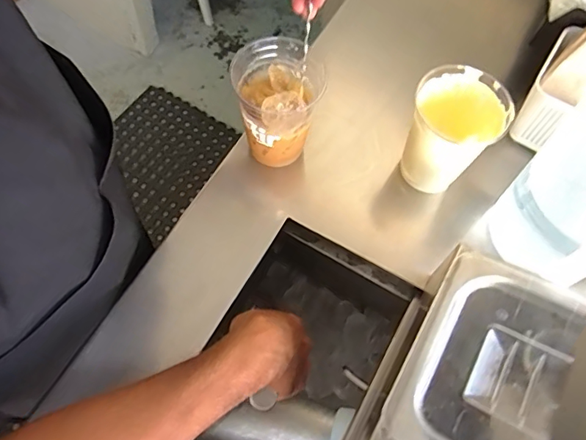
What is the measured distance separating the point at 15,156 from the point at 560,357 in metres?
0.420

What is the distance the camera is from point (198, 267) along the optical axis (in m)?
0.733

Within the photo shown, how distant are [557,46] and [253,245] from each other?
471mm

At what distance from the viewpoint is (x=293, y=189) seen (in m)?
0.614

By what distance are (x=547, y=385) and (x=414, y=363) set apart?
0.349ft

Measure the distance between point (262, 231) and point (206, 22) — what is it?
1.191 m

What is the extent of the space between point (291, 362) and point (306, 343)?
5.1 cm

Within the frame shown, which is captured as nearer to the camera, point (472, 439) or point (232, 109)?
point (472, 439)

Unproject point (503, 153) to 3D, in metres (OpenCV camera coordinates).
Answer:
(0.264, -0.083, 0.611)

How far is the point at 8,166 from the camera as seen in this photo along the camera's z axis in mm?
308

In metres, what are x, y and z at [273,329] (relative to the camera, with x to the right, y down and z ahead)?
(-0.017, 0.096, 0.426)

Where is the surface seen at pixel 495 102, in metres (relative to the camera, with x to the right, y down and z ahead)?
(0.199, -0.115, 0.480)

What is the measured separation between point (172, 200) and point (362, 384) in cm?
101.1

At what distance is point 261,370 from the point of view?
404 millimetres

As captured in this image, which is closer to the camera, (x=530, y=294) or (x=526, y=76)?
(x=530, y=294)

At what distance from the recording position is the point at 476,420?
36.6cm

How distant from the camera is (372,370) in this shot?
629 millimetres

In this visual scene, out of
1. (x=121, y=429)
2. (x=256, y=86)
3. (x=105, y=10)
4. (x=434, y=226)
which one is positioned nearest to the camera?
(x=121, y=429)

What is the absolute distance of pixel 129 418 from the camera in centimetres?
33.6

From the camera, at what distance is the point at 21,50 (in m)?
0.342

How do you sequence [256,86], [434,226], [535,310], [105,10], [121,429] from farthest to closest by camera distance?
[105,10] → [434,226] → [256,86] → [535,310] → [121,429]

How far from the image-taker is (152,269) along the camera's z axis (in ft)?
2.373

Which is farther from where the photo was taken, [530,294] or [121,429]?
[530,294]
